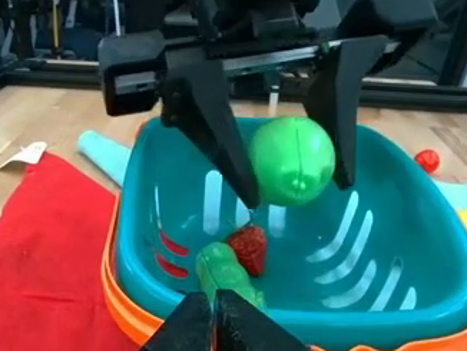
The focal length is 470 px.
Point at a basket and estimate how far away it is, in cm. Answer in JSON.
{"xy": [370, 282], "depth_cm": 28.8}
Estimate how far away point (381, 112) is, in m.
0.66
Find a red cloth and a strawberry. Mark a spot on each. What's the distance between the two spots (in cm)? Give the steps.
Red cloth: pixel (16, 338), depth ≈ 27.1 cm
Strawberry: pixel (245, 239), depth ≈ 32.9 cm
Gap across the image ≈ 15.4 cm
Depth gap = 32.9 - 27.1 = 5.8 cm
Total distance = √(gap across the image² + depth gap²) = √(15.4² + 5.8²) = 16.5 cm
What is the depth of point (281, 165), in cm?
22.8
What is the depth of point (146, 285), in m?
0.18
